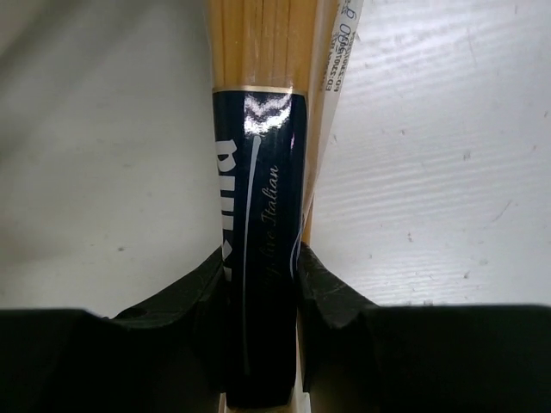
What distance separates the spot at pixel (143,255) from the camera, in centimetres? 19.8cm
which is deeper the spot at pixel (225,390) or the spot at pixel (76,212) The spot at pixel (76,212)
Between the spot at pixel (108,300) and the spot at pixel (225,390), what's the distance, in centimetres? 13.1cm
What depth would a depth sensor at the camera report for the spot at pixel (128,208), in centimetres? 19.5cm
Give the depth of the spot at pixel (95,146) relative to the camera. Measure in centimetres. 19.1cm
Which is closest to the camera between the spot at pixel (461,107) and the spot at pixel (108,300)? The spot at pixel (461,107)
